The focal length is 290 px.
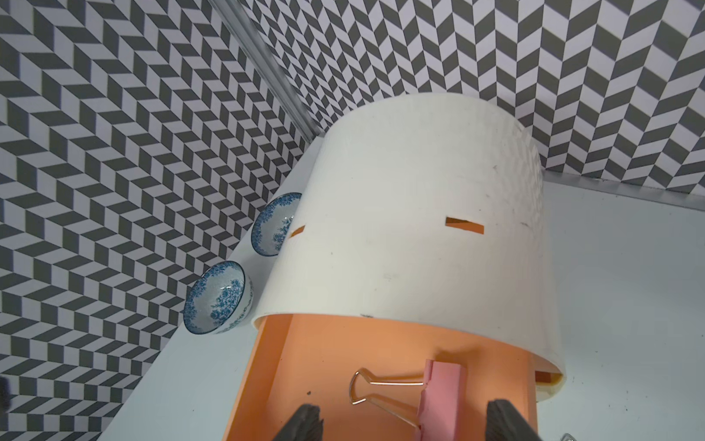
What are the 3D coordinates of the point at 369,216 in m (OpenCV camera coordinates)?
(0.011, -0.002, 0.166)

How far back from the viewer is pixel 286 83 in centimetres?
64.9

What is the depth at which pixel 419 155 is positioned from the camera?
18.3 cm

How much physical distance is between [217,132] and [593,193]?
634 mm

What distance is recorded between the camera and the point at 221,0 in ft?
1.763

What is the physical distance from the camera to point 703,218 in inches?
11.69

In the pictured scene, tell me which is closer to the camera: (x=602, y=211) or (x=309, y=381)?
(x=309, y=381)

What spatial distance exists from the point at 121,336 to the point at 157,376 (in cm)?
10.1

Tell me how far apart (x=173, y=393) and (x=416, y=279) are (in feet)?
1.718

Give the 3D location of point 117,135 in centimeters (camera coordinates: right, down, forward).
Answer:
(-35.4, -11.7, 49.2)

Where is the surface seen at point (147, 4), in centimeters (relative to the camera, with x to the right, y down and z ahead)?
(-29.8, -29.3, 48.8)

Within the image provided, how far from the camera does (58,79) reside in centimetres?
43.9

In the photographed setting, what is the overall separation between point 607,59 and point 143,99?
62.3cm

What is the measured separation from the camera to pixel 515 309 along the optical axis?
0.135 metres

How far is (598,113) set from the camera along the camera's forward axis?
0.323m

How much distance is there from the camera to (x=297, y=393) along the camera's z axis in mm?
202

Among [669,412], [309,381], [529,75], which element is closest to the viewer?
[309,381]

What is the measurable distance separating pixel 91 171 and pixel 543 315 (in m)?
0.601

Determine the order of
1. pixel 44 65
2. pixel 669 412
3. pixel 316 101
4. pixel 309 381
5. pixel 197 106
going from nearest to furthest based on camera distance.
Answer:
pixel 309 381 → pixel 669 412 → pixel 44 65 → pixel 197 106 → pixel 316 101

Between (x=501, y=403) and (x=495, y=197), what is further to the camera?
(x=495, y=197)

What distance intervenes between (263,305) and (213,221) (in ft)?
1.676

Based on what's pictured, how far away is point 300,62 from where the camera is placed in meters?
0.579
